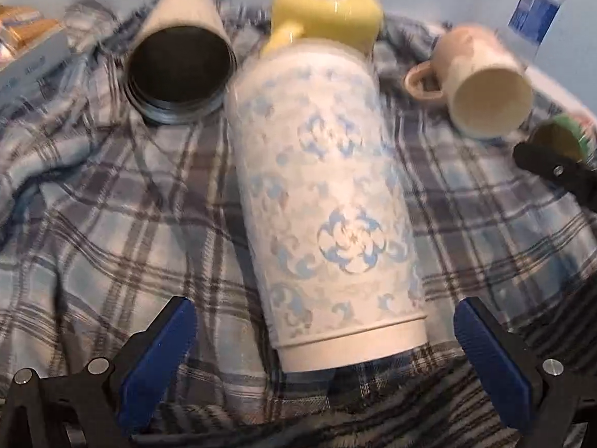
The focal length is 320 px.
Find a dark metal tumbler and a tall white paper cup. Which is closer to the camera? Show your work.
Dark metal tumbler: pixel (180, 73), depth ≈ 21.4 cm
Tall white paper cup: pixel (326, 201), depth ≈ 10.8 cm
Compare the depths: 10.8 < 21.4
Closer: tall white paper cup
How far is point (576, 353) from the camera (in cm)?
12.3
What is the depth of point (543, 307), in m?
0.176
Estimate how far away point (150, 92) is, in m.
0.206
